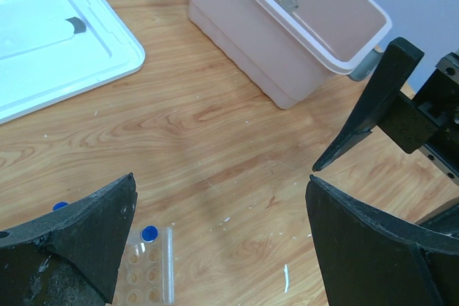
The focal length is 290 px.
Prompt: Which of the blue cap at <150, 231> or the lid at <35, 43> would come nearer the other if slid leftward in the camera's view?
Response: The blue cap

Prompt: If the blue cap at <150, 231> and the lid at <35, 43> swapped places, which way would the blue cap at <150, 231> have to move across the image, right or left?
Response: Left

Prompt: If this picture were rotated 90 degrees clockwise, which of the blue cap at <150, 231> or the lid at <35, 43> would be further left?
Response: The blue cap

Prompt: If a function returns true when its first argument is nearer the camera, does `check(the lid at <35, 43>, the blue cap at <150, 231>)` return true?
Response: No

